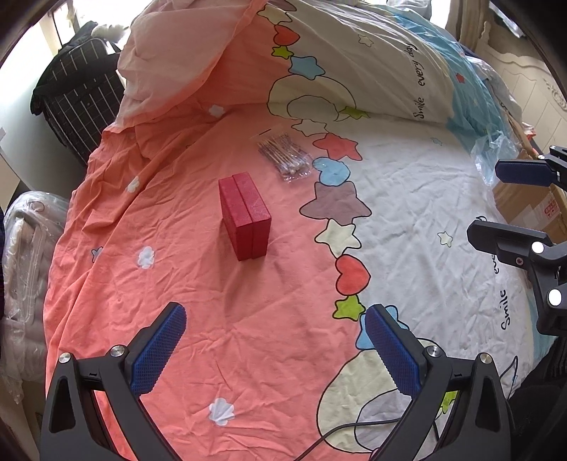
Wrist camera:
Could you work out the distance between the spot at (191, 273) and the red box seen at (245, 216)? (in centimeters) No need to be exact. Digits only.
10

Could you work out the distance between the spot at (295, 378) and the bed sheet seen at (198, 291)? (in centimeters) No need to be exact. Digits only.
14

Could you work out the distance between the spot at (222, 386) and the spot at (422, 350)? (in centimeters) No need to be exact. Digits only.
20

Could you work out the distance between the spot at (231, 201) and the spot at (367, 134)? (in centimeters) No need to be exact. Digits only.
32

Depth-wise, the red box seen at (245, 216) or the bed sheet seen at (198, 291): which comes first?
red box

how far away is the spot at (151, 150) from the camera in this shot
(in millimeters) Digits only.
326

